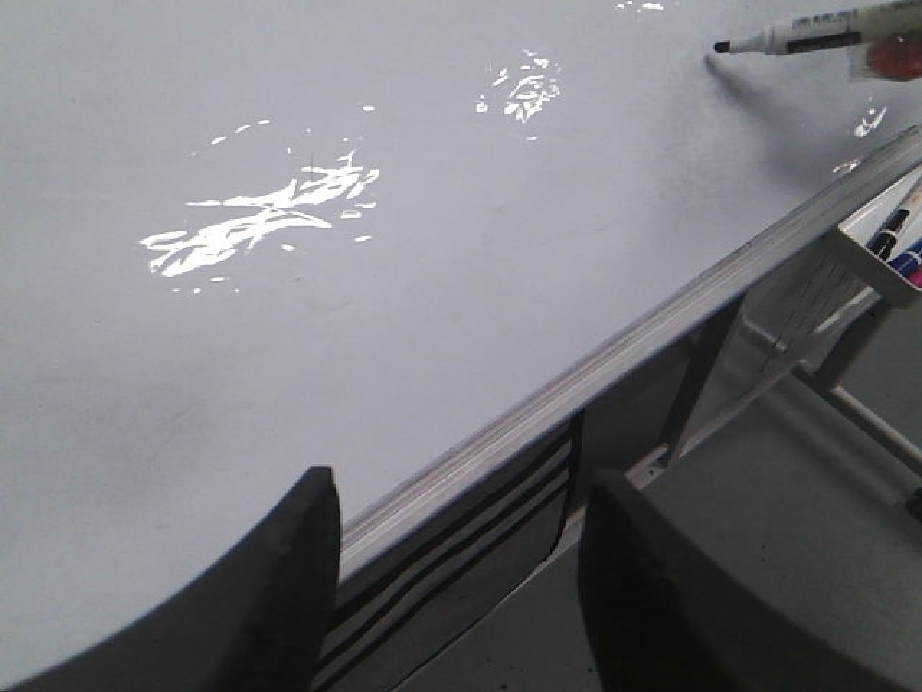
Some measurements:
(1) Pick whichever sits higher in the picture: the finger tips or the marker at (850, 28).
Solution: the marker at (850, 28)
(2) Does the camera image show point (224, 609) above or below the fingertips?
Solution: below
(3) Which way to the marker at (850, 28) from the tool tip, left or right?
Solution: right
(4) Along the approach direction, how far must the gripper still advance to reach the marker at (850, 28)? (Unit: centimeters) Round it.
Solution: 22
